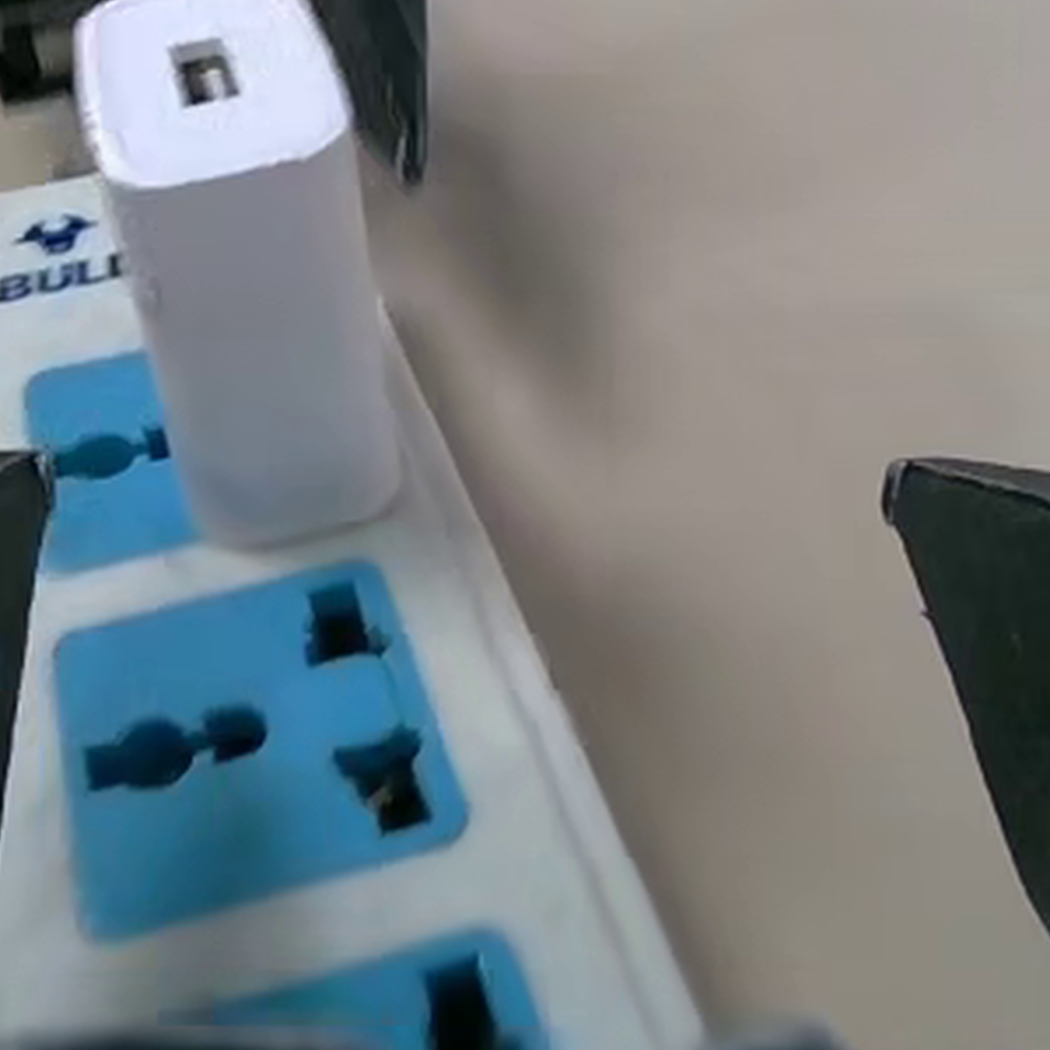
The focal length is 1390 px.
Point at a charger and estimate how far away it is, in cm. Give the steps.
Location: (243, 285)
Opposite edges: (131, 288), (366, 231)
Size in pixels = sqrt((366 - 131)**2 + (288 - 231)**2) = 242 px
Physical size ~ 2.3 cm
Depth = focal length * physical size / size in pixels = 1390 * 2.3 / 242 = 13.2 cm
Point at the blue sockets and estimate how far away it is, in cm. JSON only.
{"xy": [250, 733], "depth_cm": 13.6}
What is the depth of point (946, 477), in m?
0.098
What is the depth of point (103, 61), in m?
0.141
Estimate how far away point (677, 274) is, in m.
0.226
